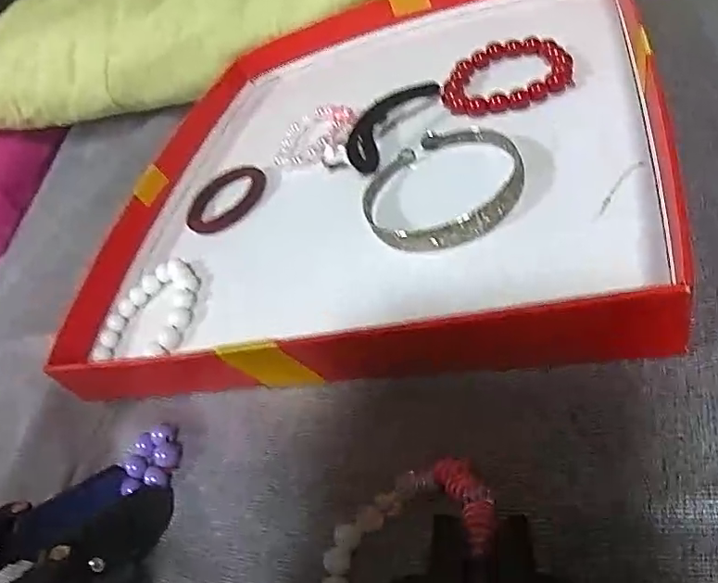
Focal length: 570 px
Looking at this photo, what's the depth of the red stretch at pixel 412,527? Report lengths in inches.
6 in
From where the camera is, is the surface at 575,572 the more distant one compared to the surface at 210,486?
No
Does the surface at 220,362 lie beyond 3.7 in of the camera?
Yes
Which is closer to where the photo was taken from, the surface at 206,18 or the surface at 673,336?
The surface at 673,336
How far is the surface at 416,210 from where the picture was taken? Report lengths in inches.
8 in
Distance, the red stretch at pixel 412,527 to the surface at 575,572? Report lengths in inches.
2 in
